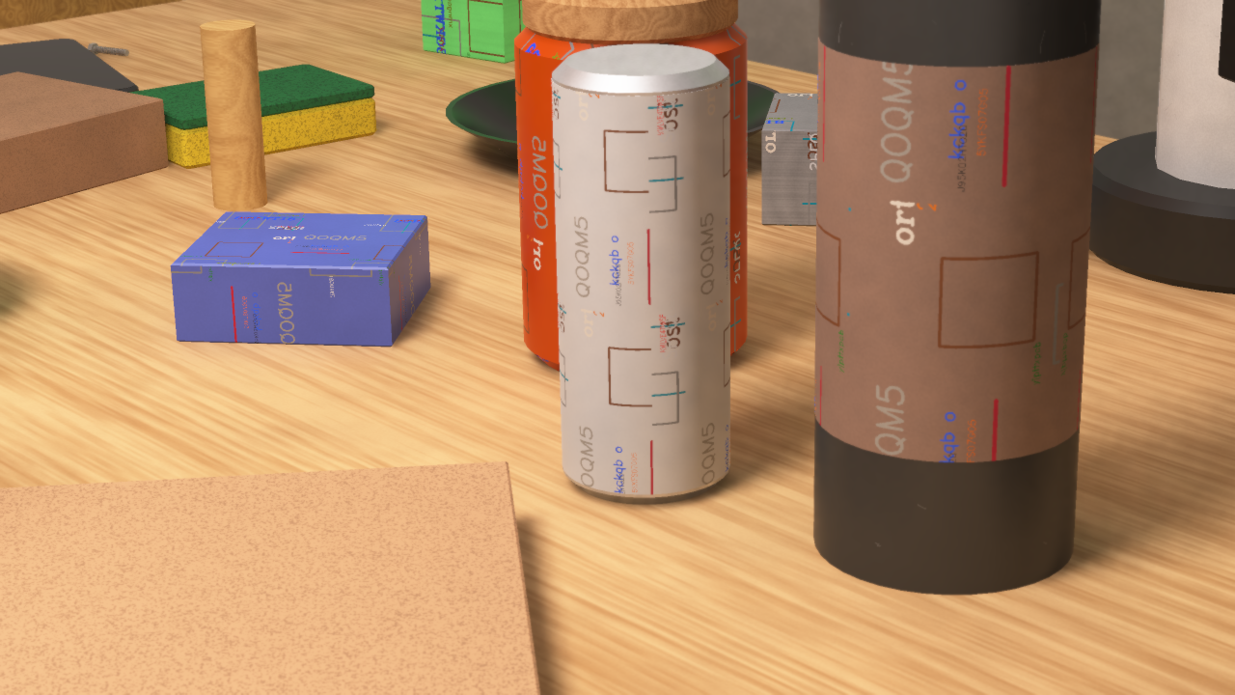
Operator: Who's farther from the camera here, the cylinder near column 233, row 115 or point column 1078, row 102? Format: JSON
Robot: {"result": "cylinder near column 233, row 115"}
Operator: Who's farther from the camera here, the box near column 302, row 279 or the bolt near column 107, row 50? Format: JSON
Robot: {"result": "bolt"}
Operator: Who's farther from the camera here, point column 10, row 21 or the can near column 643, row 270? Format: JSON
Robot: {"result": "point column 10, row 21"}
